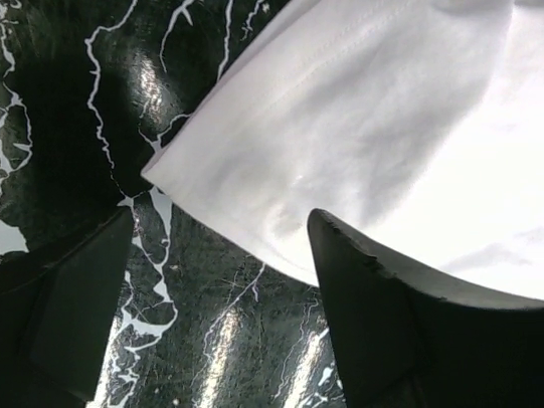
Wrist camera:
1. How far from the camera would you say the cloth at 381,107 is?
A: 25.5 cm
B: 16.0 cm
B
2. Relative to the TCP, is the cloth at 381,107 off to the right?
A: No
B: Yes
B
